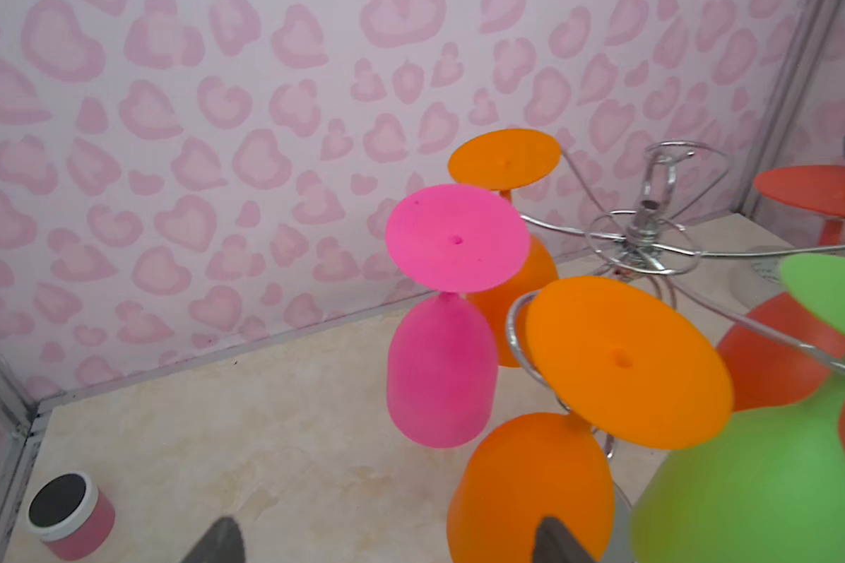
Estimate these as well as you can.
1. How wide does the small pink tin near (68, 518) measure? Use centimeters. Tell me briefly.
The breadth of the small pink tin near (68, 518) is about 8.0 cm.
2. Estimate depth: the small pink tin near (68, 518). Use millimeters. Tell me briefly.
The estimated depth of the small pink tin near (68, 518) from the camera is 459 mm.
